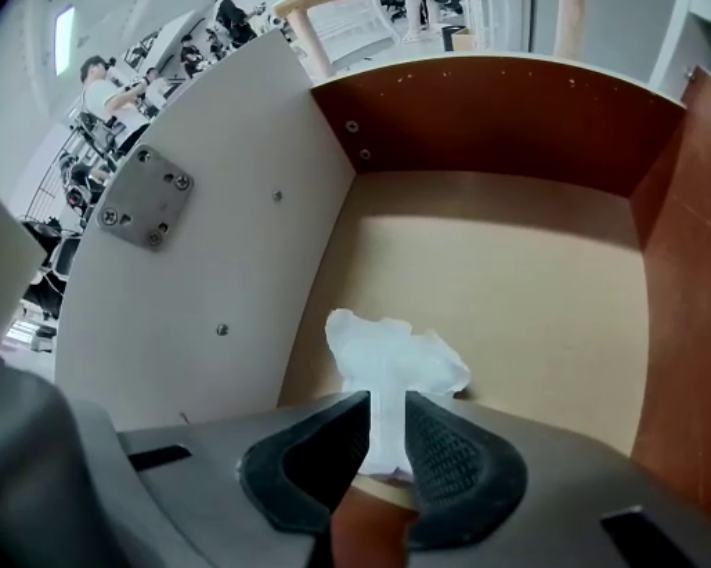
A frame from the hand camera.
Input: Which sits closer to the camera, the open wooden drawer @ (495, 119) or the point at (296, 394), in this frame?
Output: the open wooden drawer @ (495, 119)
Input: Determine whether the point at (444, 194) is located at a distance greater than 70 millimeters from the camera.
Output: yes
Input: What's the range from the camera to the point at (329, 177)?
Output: 181 millimeters
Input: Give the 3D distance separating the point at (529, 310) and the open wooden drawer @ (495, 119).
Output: 135 millimeters
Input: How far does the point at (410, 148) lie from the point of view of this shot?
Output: 160 millimeters
